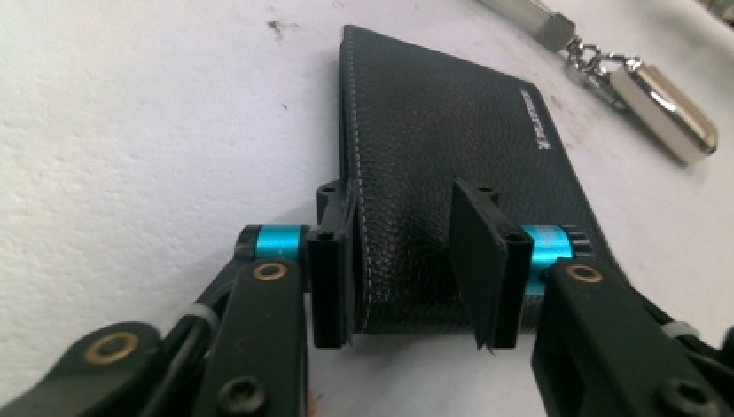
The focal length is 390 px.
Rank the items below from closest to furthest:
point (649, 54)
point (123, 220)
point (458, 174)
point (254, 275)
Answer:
point (254, 275), point (123, 220), point (458, 174), point (649, 54)

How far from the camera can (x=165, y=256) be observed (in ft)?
0.308

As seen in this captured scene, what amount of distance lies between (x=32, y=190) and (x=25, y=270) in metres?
0.021

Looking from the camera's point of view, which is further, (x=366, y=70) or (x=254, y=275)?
(x=366, y=70)

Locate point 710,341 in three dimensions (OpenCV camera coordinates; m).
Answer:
(0.127, 0.049, 0.141)

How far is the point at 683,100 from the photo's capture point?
8.50 inches

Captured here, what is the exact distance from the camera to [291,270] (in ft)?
0.234

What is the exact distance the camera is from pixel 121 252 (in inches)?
3.58

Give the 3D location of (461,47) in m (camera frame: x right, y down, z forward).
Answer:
(0.049, -0.083, 0.196)

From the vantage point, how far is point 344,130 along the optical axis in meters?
0.117

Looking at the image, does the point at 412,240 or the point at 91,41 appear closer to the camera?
the point at 412,240

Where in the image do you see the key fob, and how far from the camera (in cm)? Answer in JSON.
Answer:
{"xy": [667, 105], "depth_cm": 20.4}

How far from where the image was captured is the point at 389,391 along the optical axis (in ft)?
0.313

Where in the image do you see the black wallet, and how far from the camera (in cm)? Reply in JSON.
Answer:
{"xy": [454, 155], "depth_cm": 12.2}

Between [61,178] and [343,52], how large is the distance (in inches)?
3.78

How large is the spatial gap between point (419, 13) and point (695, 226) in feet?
0.567

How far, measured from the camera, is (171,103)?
0.118m

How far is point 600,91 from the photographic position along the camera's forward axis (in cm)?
21.7
